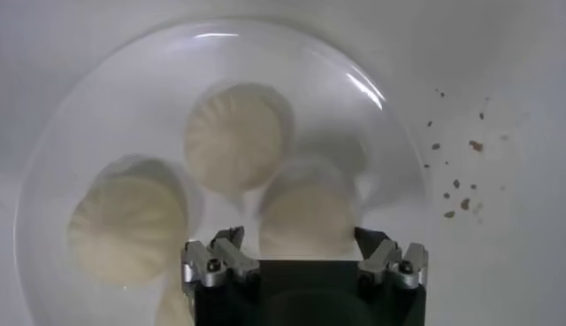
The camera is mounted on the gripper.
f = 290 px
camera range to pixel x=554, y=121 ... 28.2 cm
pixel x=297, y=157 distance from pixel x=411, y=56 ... 14.5 cm
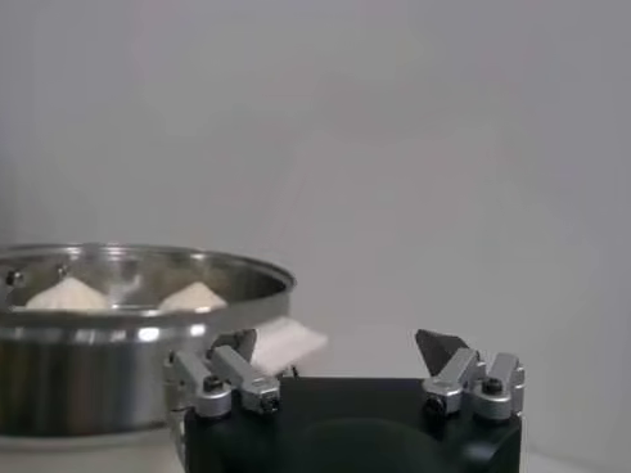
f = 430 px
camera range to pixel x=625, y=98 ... 47.1 cm
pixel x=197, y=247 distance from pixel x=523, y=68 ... 57.8 cm
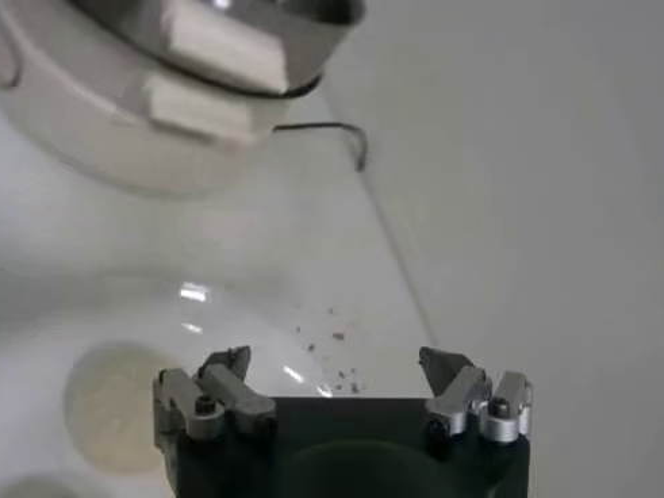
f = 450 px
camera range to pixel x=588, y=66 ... 47.1 cm
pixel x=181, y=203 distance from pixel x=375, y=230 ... 21.3 cm
